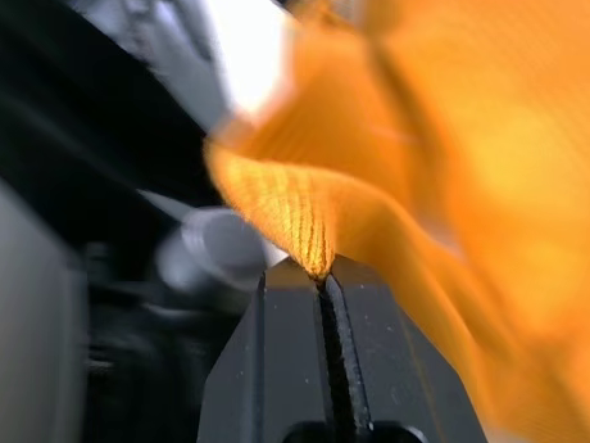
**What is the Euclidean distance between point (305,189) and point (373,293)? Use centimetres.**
Best guess: 2.3 centimetres.

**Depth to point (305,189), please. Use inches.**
That's 3.5 inches.

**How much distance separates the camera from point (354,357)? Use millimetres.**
It's roughly 65 millimetres from the lens.

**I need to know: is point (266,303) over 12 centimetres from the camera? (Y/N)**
N.

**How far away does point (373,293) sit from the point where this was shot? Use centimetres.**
7.4 centimetres.

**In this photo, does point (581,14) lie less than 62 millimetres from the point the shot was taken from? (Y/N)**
N.

